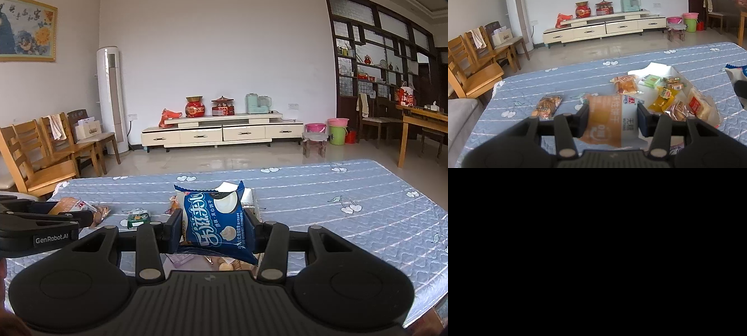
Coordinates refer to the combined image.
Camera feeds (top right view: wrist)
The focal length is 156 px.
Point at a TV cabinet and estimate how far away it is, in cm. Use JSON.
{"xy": [606, 27], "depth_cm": 247.7}
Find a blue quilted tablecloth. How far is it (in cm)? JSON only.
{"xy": [697, 59], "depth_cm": 60.3}
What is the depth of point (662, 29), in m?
2.71
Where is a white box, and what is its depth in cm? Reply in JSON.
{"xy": [664, 71], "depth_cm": 50.7}
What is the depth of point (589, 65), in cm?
64.8
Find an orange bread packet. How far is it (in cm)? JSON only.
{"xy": [626, 84], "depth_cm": 43.6}
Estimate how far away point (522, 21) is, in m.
2.23
